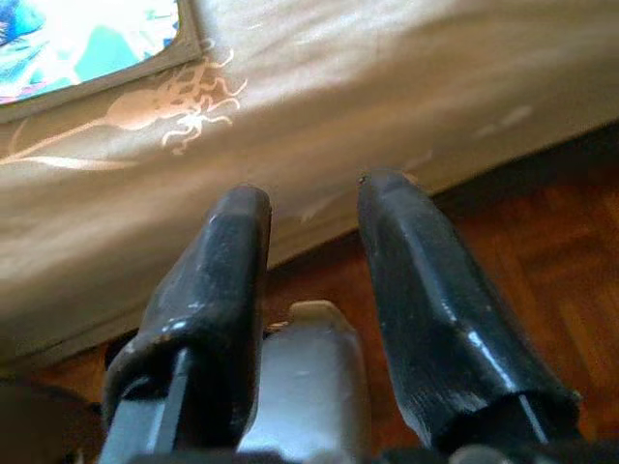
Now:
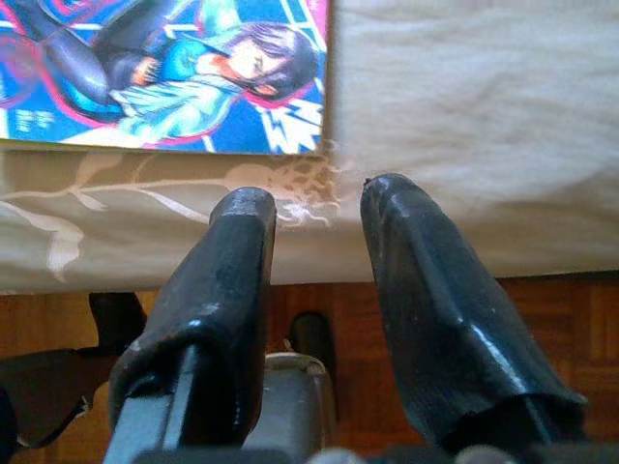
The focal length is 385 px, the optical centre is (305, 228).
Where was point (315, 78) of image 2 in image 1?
out of view
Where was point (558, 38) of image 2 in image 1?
out of view
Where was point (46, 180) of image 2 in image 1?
out of view
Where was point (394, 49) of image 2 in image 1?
out of view
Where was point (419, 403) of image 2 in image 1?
on the gripper
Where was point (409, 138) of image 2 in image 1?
[285, 5]
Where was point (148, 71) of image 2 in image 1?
out of view
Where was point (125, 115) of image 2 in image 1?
out of view
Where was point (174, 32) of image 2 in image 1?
out of view
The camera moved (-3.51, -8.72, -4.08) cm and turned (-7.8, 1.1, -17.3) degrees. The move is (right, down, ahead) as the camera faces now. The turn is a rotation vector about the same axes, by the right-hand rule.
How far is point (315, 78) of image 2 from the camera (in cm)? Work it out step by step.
Same point in image 1: out of view, so can't triangulate
Estimated depth: about 22.3 cm
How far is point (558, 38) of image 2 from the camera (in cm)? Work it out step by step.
Same point in image 1: out of view, so can't triangulate
Estimated depth: about 21.0 cm
